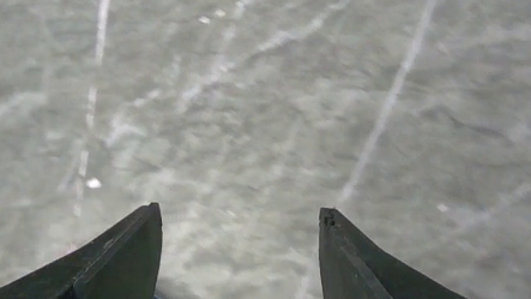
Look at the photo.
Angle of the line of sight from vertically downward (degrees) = 16
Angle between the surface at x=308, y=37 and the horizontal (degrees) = 0
